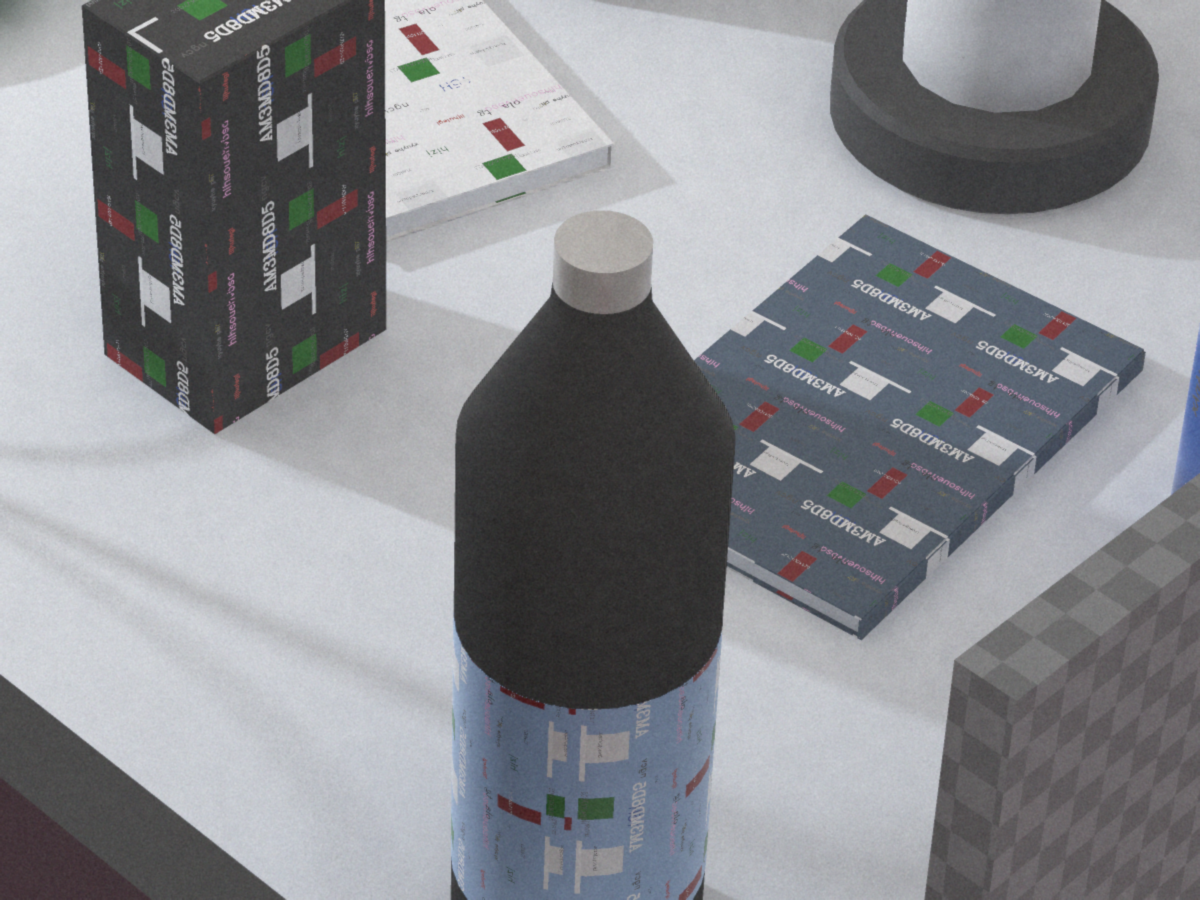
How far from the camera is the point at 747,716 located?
59.97 inches

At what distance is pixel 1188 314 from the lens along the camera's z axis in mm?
1705

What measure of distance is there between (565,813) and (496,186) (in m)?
0.463

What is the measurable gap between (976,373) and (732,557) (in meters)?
0.145

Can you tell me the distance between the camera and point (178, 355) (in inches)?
63.78

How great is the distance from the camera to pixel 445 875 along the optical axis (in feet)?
4.790

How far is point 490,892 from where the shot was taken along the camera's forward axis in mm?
1382

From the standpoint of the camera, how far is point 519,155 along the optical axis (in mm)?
1749

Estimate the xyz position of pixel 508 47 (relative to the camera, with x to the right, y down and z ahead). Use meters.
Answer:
(-0.040, -0.177, 1.806)

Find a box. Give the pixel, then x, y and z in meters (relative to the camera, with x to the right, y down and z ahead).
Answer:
(237, 192), at (-0.138, -0.098, 1.562)

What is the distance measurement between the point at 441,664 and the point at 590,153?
0.306 metres

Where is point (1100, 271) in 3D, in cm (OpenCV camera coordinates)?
(21.0, -7.5, 172.4)

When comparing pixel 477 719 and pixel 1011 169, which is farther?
pixel 1011 169

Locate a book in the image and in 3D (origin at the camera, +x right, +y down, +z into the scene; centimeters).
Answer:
(893,416), at (11.7, -1.3, 163.5)

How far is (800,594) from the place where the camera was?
1566mm

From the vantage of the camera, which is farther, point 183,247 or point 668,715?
point 183,247

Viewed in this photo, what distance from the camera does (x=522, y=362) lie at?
1.257 metres

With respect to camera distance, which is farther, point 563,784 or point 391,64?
point 391,64

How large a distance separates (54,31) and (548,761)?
2.037ft
